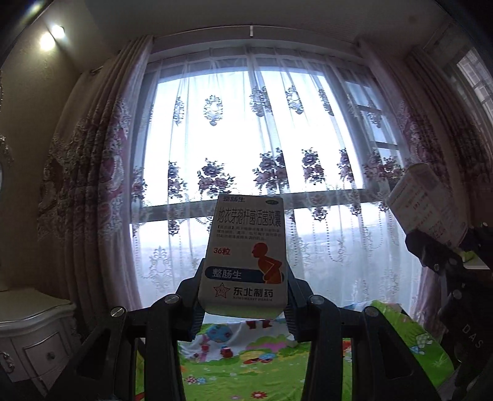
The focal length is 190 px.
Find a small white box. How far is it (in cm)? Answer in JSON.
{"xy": [243, 282], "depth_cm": 8.1}
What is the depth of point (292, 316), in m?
0.07
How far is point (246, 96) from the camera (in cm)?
89.0
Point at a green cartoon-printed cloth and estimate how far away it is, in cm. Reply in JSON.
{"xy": [254, 359], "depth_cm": 49.2}
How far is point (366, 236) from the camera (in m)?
0.81
